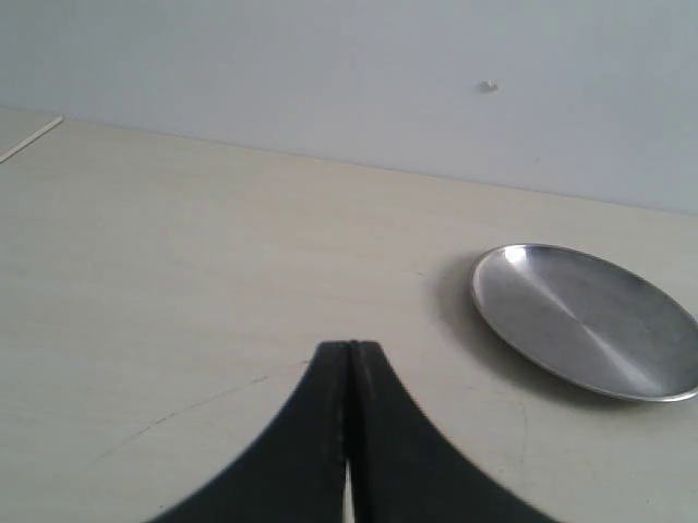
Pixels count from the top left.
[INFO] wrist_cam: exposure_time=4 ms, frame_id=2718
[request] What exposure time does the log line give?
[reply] The log line gives an exposure time of 4 ms.
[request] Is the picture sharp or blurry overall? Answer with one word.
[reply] Sharp
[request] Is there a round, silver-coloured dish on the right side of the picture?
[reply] Yes, there is.
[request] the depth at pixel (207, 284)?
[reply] 44.9 centimetres
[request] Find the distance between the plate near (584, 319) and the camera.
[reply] 47.9 centimetres
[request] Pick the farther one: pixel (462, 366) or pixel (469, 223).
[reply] pixel (469, 223)
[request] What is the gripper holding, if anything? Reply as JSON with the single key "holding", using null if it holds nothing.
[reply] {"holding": null}
